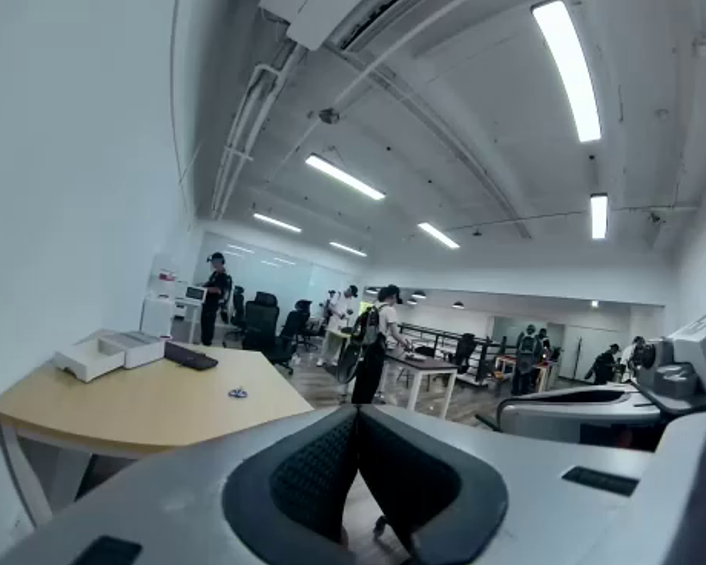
**Depth of the spot at (390, 131) minus depth of the spot at (255, 387)? No need to be exact.**
6 ft

**Depth of the spot at (554, 241) minus depth of the spot at (396, 138)? No need to be exact.**
3 ft

**Depth of the spot at (422, 223) minus depth of the spot at (366, 138)? No need to be exact.**
2 ft

**What's the range from the camera to the spot at (488, 407)? No need to be exact.**
10 ft

**What is the direct line distance between the spot at (422, 223) and the spot at (366, 138)? No need to be exact.**
5 ft

